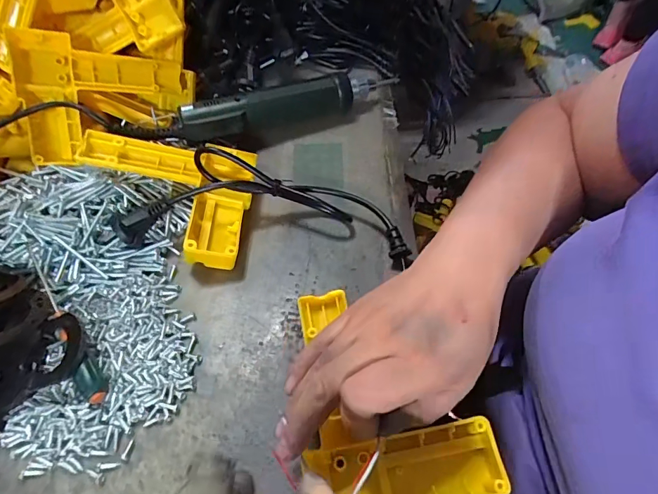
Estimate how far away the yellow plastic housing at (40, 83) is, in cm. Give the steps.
Opposite edges: (36, 29), (53, 163)
True span ≈ 12.4 cm
Span in pixels = √((53 − 36)² + (163 − 29)²) = 135 px
Focal length ≈ 410 px
Distance from the camera = focal length × true span / span in pixels = 410 × 12.4 / 135 = 37.7 cm
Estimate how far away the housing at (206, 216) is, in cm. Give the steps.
Opposite edges: (76, 154), (250, 179)
True span ≈ 15.4 cm
Span in pixels = √((250 − 76)² + (179 − 154)²) = 176 px
Distance from the camera = focal length × true span / span in pixels = 410 × 15.4 / 176 = 35.9 cm
